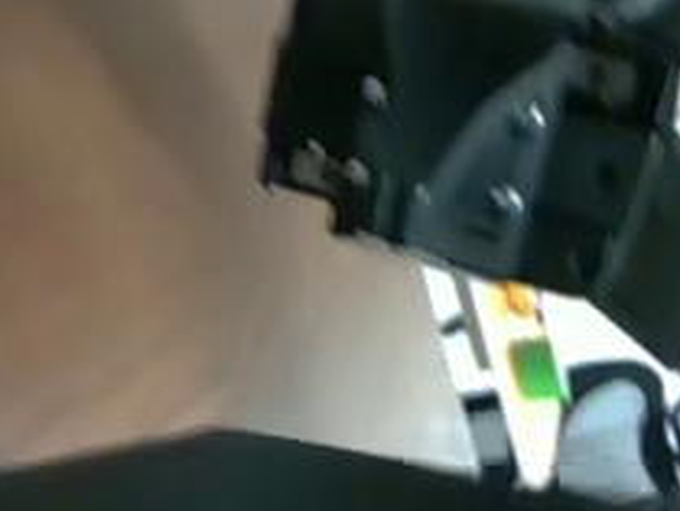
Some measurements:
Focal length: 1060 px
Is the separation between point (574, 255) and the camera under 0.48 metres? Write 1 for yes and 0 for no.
1
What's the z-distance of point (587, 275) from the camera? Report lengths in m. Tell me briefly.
About 0.269 metres from the camera.
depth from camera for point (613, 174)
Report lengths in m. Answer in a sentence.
Point (613, 174) sits about 0.271 metres away.
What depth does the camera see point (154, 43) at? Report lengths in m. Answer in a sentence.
The camera is 0.513 metres from point (154, 43).
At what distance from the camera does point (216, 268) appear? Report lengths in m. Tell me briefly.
Looks like 0.527 metres.
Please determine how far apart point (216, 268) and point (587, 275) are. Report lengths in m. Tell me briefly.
Estimated: 0.286 metres.
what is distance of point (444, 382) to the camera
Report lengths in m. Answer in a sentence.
It's roughly 0.996 metres from the lens.
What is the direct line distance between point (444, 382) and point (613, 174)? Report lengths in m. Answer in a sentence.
My estimate is 0.738 metres.
